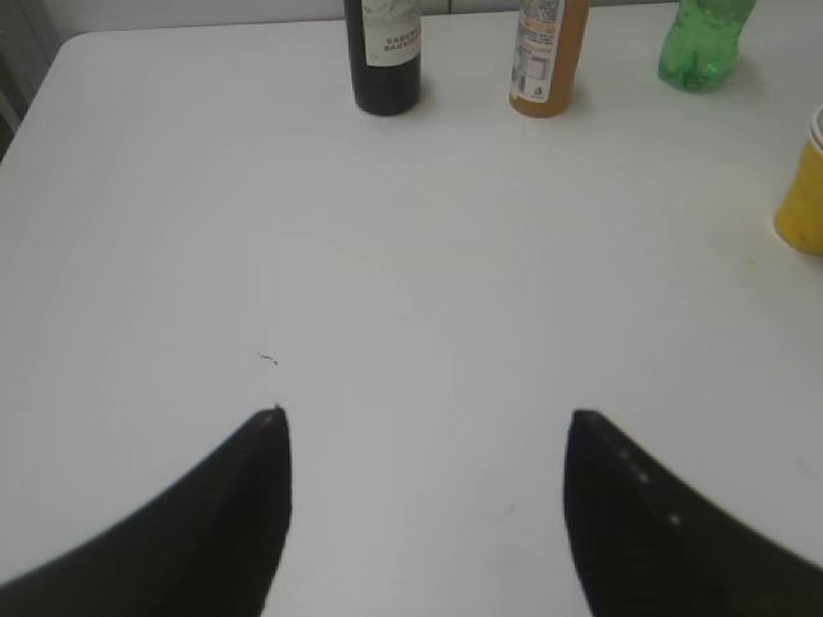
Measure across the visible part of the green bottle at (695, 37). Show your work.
Physical span ≈ 5.9 cm
Opposite edges: (670, 29), (738, 52)
Span in pixels = √((738 − 670)² + (52 − 29)²) = 72 px
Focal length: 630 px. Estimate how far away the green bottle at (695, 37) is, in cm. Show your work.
Distance from the camera = focal length × physical span / span in pixels = 630 × 5.9 / 72 = 51.6 cm
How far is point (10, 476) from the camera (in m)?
0.340
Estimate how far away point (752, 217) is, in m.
0.468
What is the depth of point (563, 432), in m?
0.356
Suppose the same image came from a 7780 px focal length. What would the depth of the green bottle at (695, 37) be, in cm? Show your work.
Distance from the camera = focal length × physical span / span in pixels = 7780 × 5.9 / 72 = 637.5 cm
